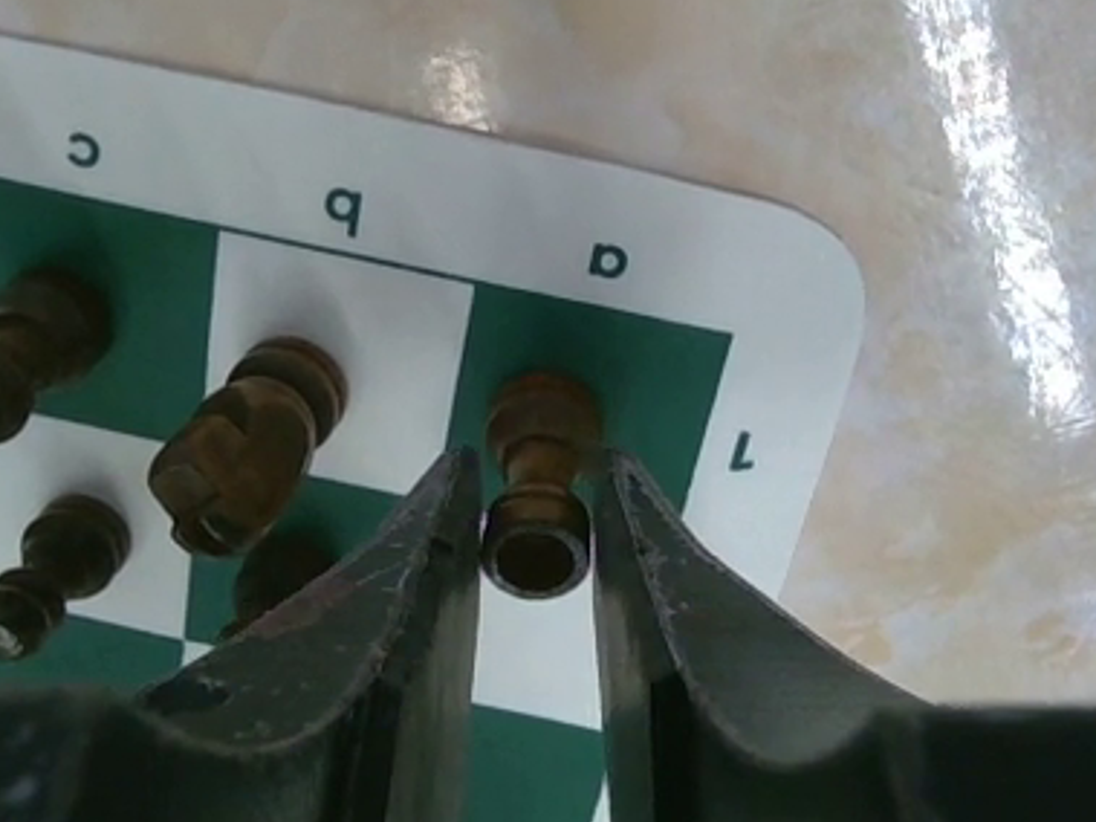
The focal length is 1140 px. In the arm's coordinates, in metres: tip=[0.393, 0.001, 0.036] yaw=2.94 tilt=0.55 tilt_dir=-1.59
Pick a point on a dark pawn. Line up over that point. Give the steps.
Dark pawn: pixel (76, 545)
Where the gripper would land: (538, 475)
Offset right in the image ≈ -0.073 m
Offset up in the image ≈ -0.022 m
Image right, in the arm's axes = (cos(yaw), sin(yaw)) = (cos(2.94), sin(2.94)) = (-0.980, 0.200)
Image up, in the arm's axes = (-sin(yaw), cos(yaw)) = (-0.200, -0.980)
Move = offset right · image right + offset up · image up = -0.073 · (-0.980, 0.200) + (-0.022) · (-0.200, -0.980) = (0.076, 0.007) m
New position = tip + move = (0.393, 0.001) + (0.076, 0.007) = (0.469, 0.008) m
Distance to move = √(0.076² + 0.007²) = 0.076 m
Lined up already (within 0.02 m)? 0.076 ≥ 0.02, so no
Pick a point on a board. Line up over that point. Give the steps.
Board: pixel (461, 261)
Where the gripper would land: (538, 475)
Offset right in the image ≈ -0.014 m
Offset up in the image ≈ 0.024 m
Image right, in the arm's axes = (cos(yaw), sin(yaw)) = (cos(2.94), sin(2.94)) = (-0.980, 0.200)
Image up, in the arm's axes = (-sin(yaw), cos(yaw)) = (-0.200, -0.980)
Move = offset right · image right + offset up · image up = -0.014 · (-0.980, 0.200) + 0.024 · (-0.200, -0.980) = (0.009, -0.026) m
New position = tip + move = (0.393, 0.001) + (0.009, -0.026) = (0.402, -0.025) m
Distance to move = √(0.009² + (-0.026)²) = 0.028 m
Lined up already (within 0.02 m)? 0.028 ≥ 0.02, so no
